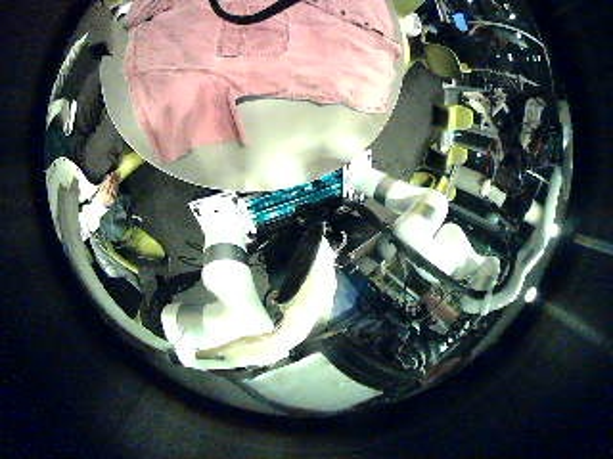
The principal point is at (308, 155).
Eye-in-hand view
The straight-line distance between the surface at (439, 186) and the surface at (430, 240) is 131.9 inches.
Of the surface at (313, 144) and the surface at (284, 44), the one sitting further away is the surface at (313, 144).
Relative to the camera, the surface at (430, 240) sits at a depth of 7.9 inches.
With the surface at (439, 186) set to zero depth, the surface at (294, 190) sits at -76.0 inches.
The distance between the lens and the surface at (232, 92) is 7.8 inches.
